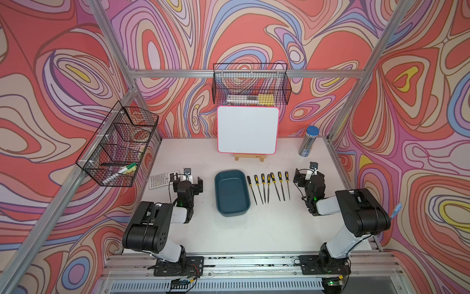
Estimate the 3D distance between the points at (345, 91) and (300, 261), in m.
0.905
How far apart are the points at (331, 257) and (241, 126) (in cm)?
72.6
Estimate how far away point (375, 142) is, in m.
0.859
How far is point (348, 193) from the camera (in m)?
0.537
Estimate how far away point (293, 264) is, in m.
0.763
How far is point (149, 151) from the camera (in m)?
1.156
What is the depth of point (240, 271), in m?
0.738
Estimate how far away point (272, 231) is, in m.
0.842
